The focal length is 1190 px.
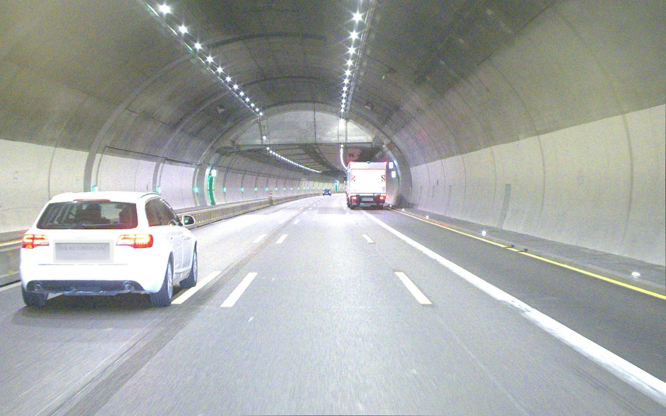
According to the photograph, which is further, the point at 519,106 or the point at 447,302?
the point at 519,106

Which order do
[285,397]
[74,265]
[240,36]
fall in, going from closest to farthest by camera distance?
[285,397] < [74,265] < [240,36]

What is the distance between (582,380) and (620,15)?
45.8 feet

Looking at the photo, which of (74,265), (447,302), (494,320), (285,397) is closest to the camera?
(285,397)

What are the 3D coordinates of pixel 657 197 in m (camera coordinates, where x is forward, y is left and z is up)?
(23.77, -6.54, 0.13)

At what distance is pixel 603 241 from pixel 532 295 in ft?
36.0

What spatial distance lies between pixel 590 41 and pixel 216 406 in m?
18.8

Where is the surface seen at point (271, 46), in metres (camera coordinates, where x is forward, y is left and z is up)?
(55.76, 2.80, 7.35)

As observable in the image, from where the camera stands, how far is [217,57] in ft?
176

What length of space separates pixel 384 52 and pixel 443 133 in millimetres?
12843

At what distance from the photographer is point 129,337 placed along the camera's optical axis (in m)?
12.3

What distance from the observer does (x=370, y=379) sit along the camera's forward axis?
31.3 ft

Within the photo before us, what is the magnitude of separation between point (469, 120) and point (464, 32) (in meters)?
15.1

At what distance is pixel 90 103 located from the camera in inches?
1748

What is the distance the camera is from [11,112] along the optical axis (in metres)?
36.2

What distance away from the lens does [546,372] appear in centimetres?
986

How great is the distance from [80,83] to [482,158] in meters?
18.5

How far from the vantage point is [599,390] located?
9.09m

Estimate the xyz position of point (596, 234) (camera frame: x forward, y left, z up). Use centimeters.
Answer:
(2839, -634, -73)

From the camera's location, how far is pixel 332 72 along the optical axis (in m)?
67.7

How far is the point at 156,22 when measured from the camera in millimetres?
40645

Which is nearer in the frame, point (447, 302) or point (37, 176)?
point (447, 302)

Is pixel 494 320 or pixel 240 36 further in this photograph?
pixel 240 36
